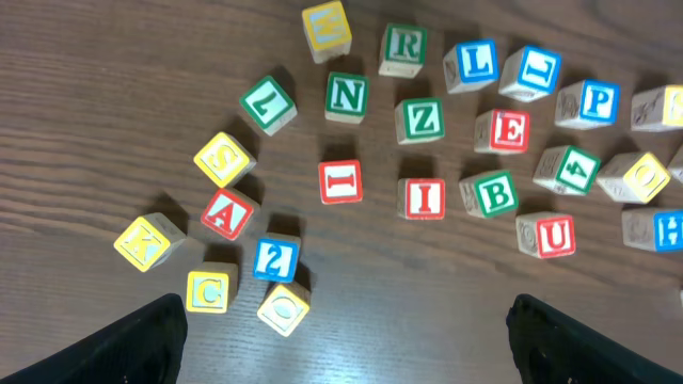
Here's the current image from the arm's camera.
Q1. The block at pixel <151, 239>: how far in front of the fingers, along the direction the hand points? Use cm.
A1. 13.8 cm

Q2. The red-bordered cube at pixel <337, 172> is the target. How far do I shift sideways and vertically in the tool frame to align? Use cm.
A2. left: 0.4 cm, then down: 2.7 cm

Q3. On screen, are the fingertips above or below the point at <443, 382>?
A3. above

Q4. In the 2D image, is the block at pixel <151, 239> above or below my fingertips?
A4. above

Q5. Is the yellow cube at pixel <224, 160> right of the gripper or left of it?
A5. left

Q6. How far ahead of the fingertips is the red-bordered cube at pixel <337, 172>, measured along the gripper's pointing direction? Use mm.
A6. 166 mm

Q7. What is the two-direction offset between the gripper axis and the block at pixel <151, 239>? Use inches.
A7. left: 5.5 in, then down: 2.7 in

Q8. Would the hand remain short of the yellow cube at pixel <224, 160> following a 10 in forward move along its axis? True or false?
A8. false

